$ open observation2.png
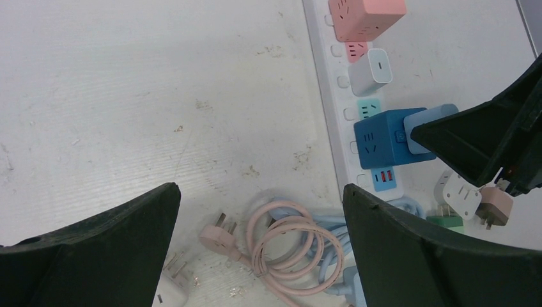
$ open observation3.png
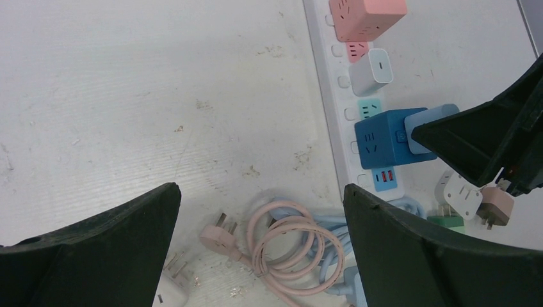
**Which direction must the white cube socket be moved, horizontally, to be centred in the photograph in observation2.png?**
left

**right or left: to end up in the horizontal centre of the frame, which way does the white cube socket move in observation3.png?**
left

